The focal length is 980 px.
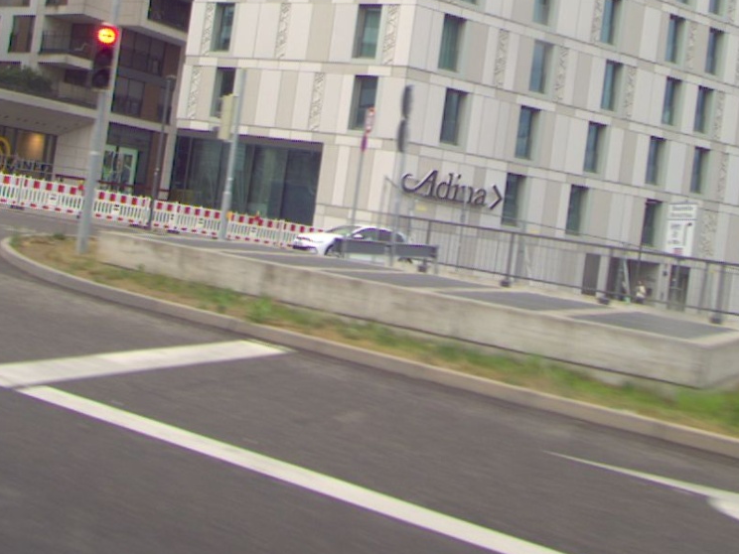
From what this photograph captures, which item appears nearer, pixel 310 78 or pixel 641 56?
pixel 310 78

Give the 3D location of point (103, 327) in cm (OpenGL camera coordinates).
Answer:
(-236, -42, -876)

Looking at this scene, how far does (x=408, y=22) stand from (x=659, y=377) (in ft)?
104

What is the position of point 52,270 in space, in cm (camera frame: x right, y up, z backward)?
(-377, 8, -1166)

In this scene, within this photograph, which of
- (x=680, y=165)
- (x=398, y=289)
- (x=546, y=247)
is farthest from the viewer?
(x=680, y=165)

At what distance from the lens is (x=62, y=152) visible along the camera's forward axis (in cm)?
6127

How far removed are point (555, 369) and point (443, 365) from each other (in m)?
1.21

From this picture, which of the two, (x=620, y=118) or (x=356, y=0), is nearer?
(x=356, y=0)

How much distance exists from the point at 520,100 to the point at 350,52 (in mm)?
7799

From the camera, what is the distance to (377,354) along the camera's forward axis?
8.66 m

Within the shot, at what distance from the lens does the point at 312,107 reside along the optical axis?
135 feet

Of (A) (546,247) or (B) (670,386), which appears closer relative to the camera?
(B) (670,386)

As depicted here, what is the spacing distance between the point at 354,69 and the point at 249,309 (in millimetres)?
30417

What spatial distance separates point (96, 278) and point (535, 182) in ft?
113

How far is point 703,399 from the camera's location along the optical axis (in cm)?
880

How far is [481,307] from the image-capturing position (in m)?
10.0

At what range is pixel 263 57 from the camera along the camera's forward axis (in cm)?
4258

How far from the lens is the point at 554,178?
143 ft

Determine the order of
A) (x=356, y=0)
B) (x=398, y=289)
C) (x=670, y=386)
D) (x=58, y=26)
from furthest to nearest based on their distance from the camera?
(x=58, y=26), (x=356, y=0), (x=398, y=289), (x=670, y=386)

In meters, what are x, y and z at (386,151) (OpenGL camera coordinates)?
(0.70, 4.87, -39.25)

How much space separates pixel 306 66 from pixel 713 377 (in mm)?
34238

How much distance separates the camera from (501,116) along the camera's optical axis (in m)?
41.5

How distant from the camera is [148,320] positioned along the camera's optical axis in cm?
944
